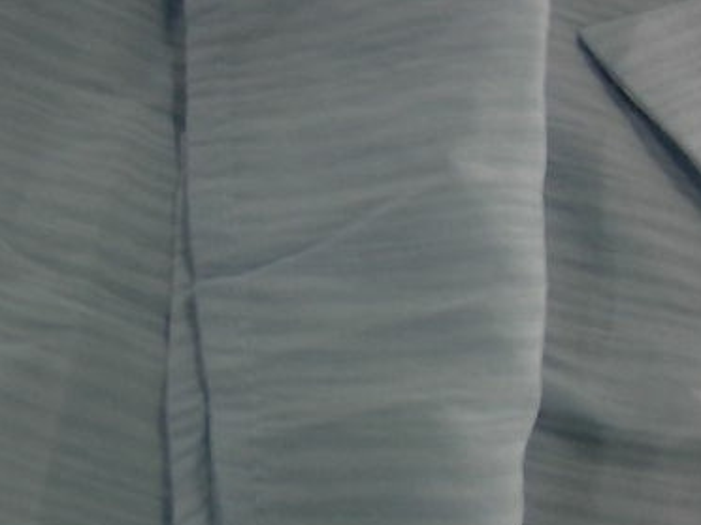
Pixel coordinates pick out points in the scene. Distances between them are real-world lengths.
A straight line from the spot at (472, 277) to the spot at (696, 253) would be 5.2 cm long.
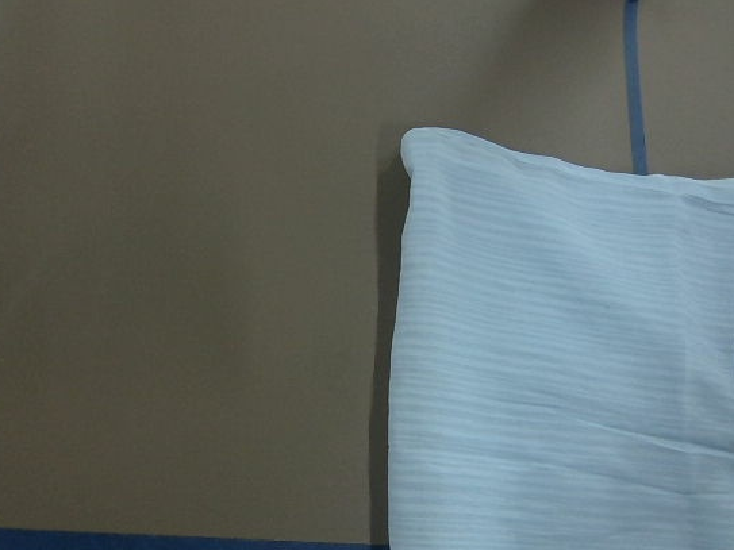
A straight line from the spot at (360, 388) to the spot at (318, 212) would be 9.1 cm long.
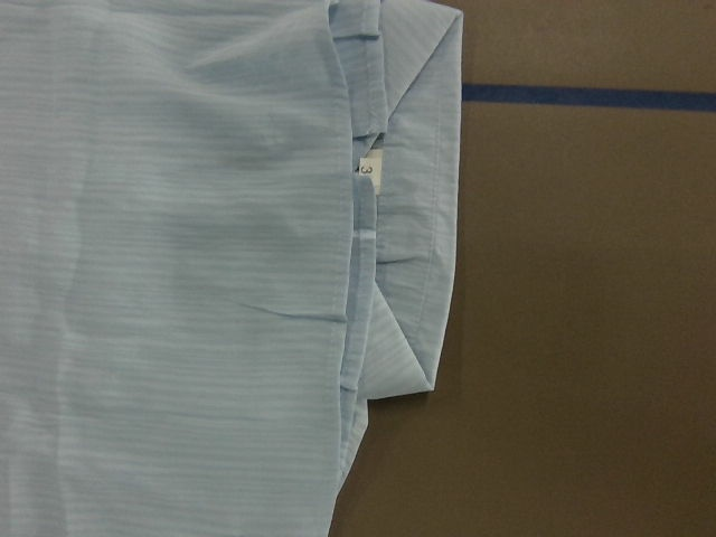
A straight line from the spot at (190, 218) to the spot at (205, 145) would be 4.2 cm long.
